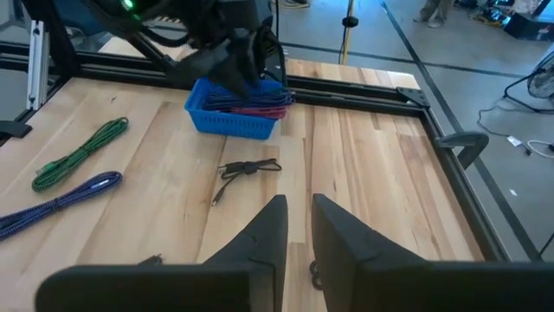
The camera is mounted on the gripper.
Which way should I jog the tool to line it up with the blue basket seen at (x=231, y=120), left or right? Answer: left
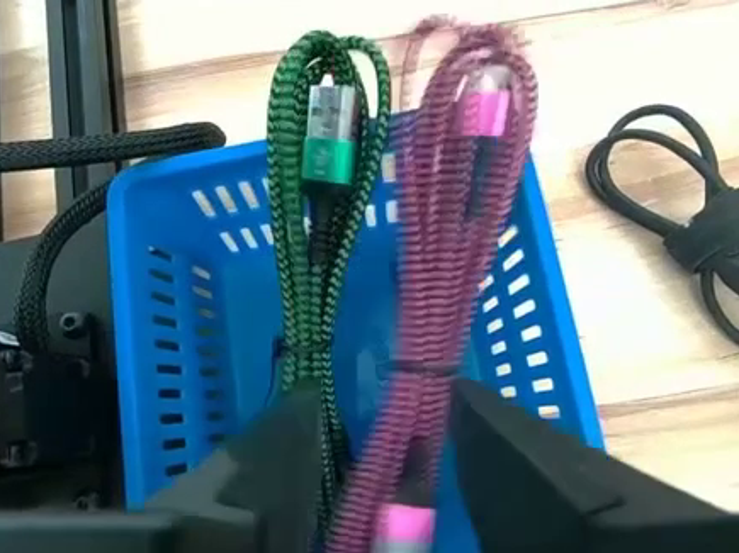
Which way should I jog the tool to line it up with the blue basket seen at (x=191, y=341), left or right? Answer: left
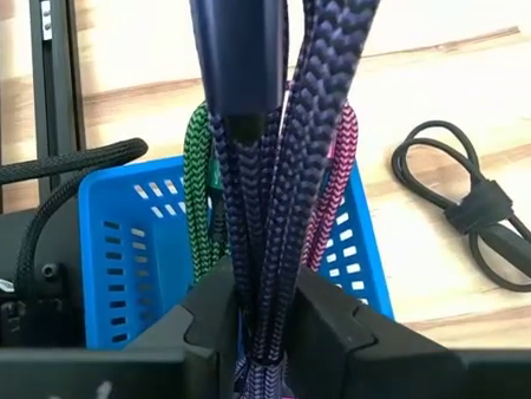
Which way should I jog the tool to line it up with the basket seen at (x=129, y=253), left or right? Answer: left
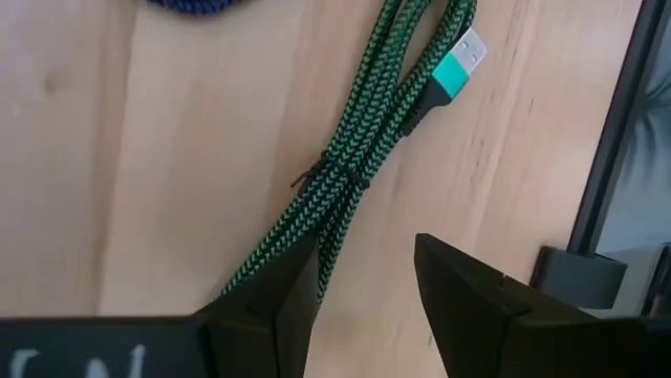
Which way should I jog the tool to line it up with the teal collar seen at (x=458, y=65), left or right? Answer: right
